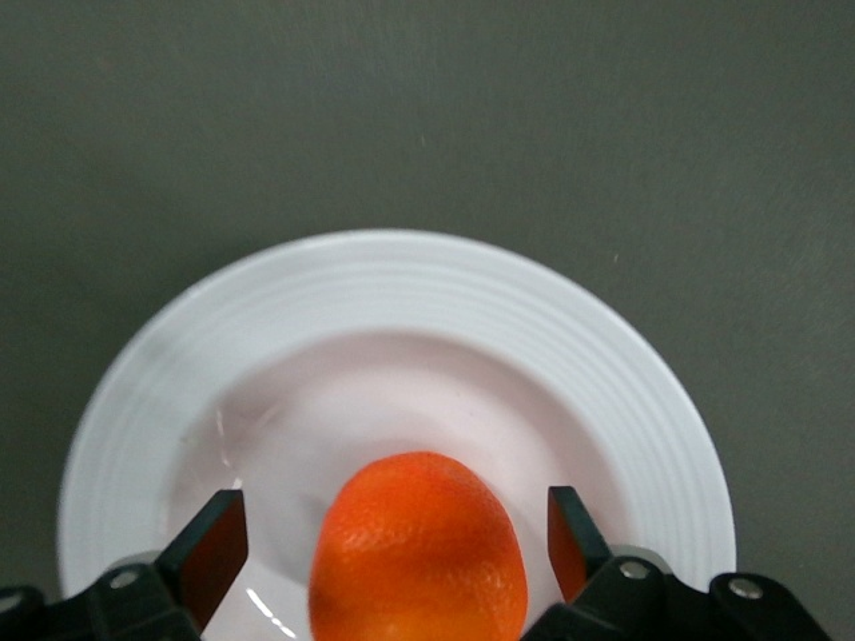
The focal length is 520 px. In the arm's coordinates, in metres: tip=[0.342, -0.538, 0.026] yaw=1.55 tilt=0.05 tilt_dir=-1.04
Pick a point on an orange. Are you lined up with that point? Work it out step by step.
Orange: at (417, 548)
Going straight down, the gripper lands at: (399, 521)
Offset right in the picture ≈ 0.008 m
Offset up in the picture ≈ 0.008 m, ignoring height (the point only appears below the landing spot because of the viewpoint)
Picture right, in the arm's axes = (cos(yaw), sin(yaw)) = (cos(1.55), sin(1.55)) = (0.021, 1.000)
Picture up, in the arm's axes = (-sin(yaw), cos(yaw)) = (-1.000, 0.021)
Move = offset right * picture right + offset up * picture up = 0.008 * (0.021, 1.000) + 0.008 * (-1.000, 0.021) = (-0.008, 0.008) m
Target = tip + move = (0.342, -0.538) + (-0.008, 0.008) = (0.334, -0.530) m
Length of the move = sqrt((-0.008)^2 + 0.008^2) = 0.011 m
Lined up (within 0.02 m)? 0.011 < 0.02, so yes
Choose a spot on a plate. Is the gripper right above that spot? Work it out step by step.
Plate: at (401, 287)
Going straight down, the gripper lands at: (399, 521)
Offset right in the picture ≈ 0.002 m
Offset up in the picture ≈ 0.074 m
Picture right, in the arm's axes = (cos(yaw), sin(yaw)) = (cos(1.55), sin(1.55)) = (0.021, 1.000)
Picture up, in the arm's axes = (-sin(yaw), cos(yaw)) = (-1.000, 0.021)
Move = offset right * picture right + offset up * picture up = 0.002 * (0.021, 1.000) + 0.074 * (-1.000, 0.021) = (-0.074, 0.004) m
Target = tip + move = (0.342, -0.538) + (-0.074, 0.004) = (0.268, -0.534) m
Length of the move = sqrt((-0.074)^2 + 0.004^2) = 0.074 m
Lined up (within 0.02 m)? 0.074 >= 0.02, so no
